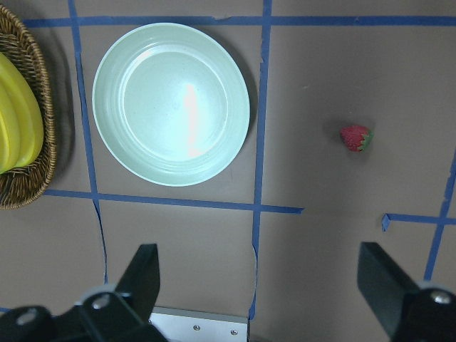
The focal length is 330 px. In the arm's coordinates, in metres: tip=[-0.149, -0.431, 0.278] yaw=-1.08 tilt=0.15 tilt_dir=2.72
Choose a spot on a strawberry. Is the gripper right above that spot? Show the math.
Strawberry: pixel (357, 137)
Where the gripper would land: (273, 135)
Error right in the picture ≈ 0.096 m
Error up in the picture ≈ 0.004 m
Picture right, in the arm's axes = (cos(yaw), sin(yaw)) = (cos(-1.08), sin(-1.08)) = (0.471, -0.882)
Picture up, in the arm's axes = (-sin(yaw), cos(yaw)) = (0.882, 0.471)
Move = error right * picture right + error up * picture up = 0.096 * (0.471, -0.882) + 0.004 * (0.882, 0.471) = (0.049, -0.083) m
Target = tip + move = (-0.149, -0.431) + (0.049, -0.083) = (-0.100, -0.514) m
Distance to move = sqrt(0.049^2 + (-0.083)^2) = 0.096 m
Lined up (within 0.02 m)? 0.096 >= 0.02, so no
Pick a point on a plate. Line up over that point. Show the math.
Plate: pixel (169, 96)
Where the gripper would land: (273, 135)
Error right in the picture ≈ -0.128 m
Error up in the picture ≈ 0.050 m
Picture right, in the arm's axes = (cos(yaw), sin(yaw)) = (cos(-1.08), sin(-1.08)) = (0.471, -0.882)
Picture up, in the arm's axes = (-sin(yaw), cos(yaw)) = (0.882, 0.471)
Move = error right * picture right + error up * picture up = -0.128 * (0.471, -0.882) + 0.050 * (0.882, 0.471) = (-0.016, 0.136) m
Target = tip + move = (-0.149, -0.431) + (-0.016, 0.136) = (-0.165, -0.295) m
Distance to move = sqrt((-0.016)^2 + 0.136^2) = 0.137 m
Lined up before moving (within 0.02 m)? 0.137 >= 0.02, so no
